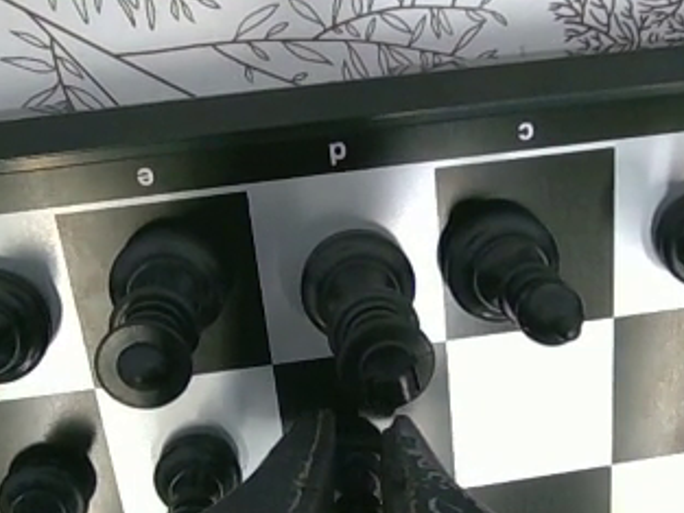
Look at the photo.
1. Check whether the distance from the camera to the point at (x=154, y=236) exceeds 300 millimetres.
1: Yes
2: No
2
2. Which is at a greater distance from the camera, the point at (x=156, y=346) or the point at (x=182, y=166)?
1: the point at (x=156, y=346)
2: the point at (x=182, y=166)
2
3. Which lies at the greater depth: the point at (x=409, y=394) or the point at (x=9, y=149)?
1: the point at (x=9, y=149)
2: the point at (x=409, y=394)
1
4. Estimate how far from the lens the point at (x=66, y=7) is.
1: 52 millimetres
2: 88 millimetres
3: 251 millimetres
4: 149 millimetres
4
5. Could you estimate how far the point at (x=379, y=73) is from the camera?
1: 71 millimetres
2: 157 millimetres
2
